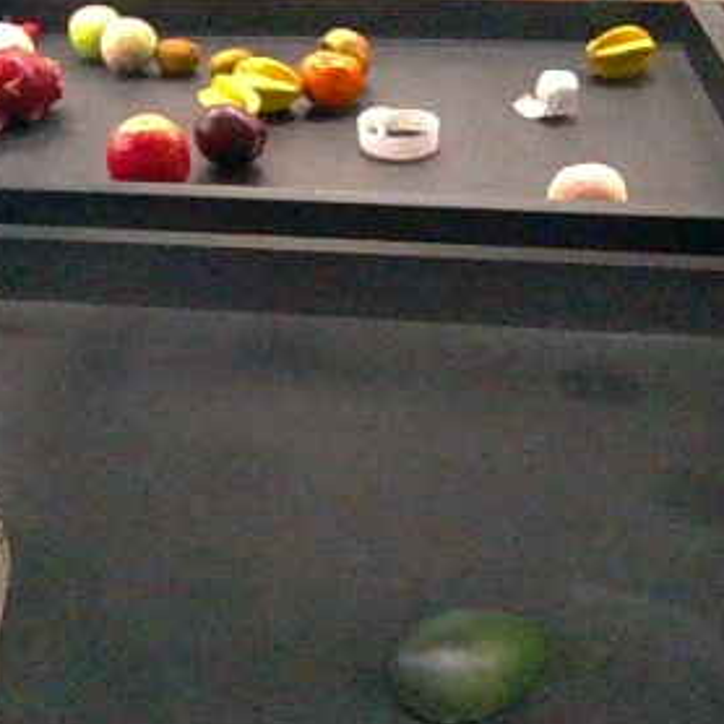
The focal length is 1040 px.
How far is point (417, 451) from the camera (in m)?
0.786
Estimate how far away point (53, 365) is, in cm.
88.9
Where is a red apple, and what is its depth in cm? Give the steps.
Position in the image: (149, 147)
Edges: (108, 147), (188, 147)
Size in the image = 188 - 108 = 80 px
Real size ~ 8.8 cm
Depth = focal length * real size / size in the image = 1040 * 8.8 / 80 = 114.4 cm
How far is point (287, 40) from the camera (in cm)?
161.9
